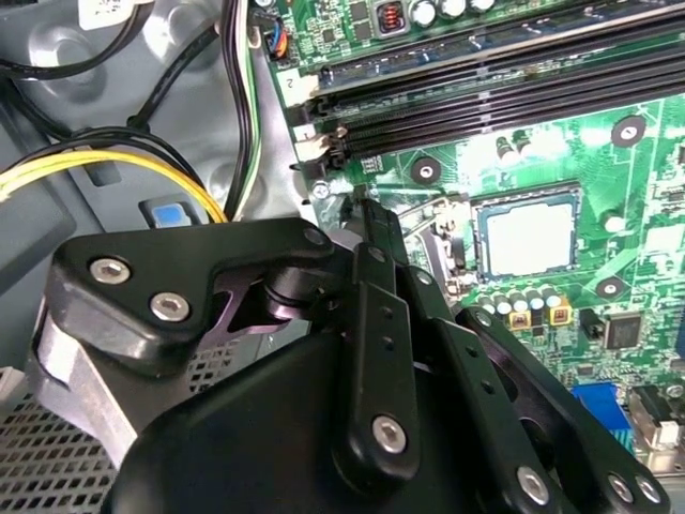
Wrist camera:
(1) How far back from the spot at pixel (256, 278) is the spot at pixel (504, 81) along the optical axis (metres)? Leave out the unit.
Solution: 0.041
(2) Depth-wise, the cpu at (527, 239) or the spot at pixel (283, 449): which comes first?
Solution: spot at pixel (283, 449)
(3) What's the distance to the spot at pixel (88, 308) from the camera position (metres)? Leave out the unit.
Solution: 0.067
(4) Quick one: depth of the spot at pixel (682, 117) (metres)? Leave out the unit.
Solution: 0.152
(5) Estimate how far from the lens the spot at pixel (126, 43) is. Answer in metres. Leave out the unit.
Solution: 0.161
